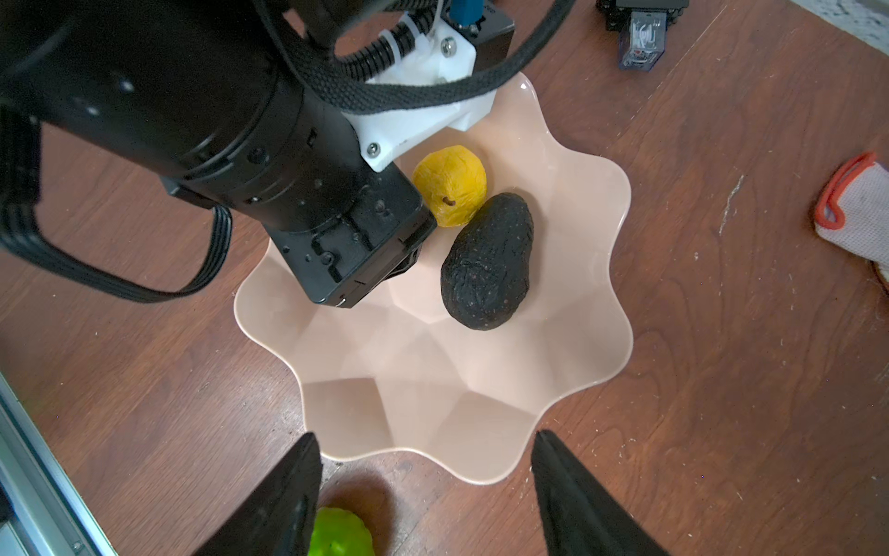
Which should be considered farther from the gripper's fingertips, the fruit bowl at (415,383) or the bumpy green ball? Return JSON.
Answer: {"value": "bumpy green ball"}
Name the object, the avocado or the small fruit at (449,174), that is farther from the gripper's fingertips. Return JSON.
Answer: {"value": "small fruit"}
